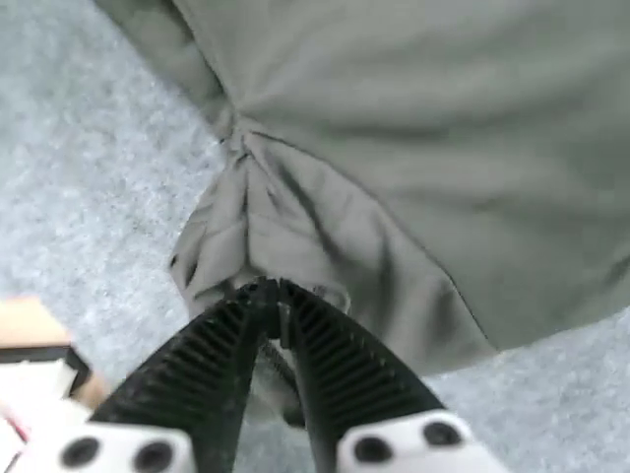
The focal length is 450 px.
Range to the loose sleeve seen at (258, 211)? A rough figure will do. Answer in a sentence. Looking through the camera, the loose sleeve seen at (258, 211) is about 165 mm away.
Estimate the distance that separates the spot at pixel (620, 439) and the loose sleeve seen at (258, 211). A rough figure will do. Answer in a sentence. Taking depth into account, the spot at pixel (620, 439) and the loose sleeve seen at (258, 211) are 219 mm apart.
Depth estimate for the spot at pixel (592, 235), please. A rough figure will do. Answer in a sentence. Along the camera's viewing axis, the spot at pixel (592, 235) is 179 mm out.
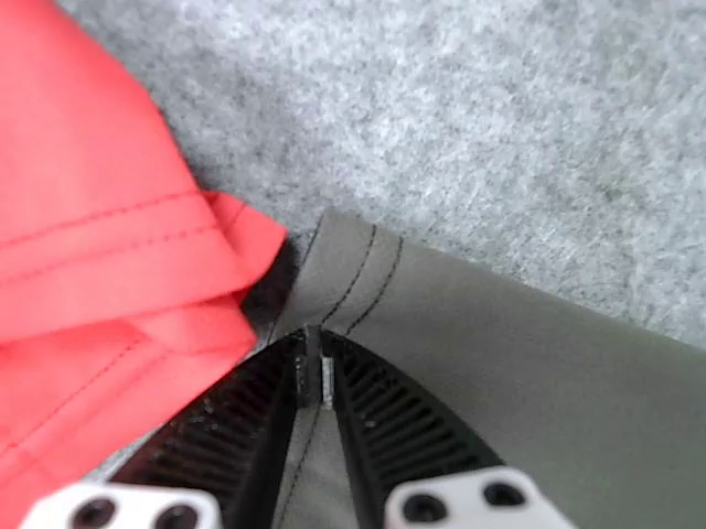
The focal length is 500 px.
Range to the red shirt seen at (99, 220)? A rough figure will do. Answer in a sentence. Looking through the camera, the red shirt seen at (99, 220) is about 83 mm away.
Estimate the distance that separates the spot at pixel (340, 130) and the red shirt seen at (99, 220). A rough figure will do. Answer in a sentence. Taking depth into account, the spot at pixel (340, 130) and the red shirt seen at (99, 220) are 54 mm apart.
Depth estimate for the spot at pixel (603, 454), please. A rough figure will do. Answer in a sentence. Along the camera's viewing axis, the spot at pixel (603, 454) is 128 mm out.
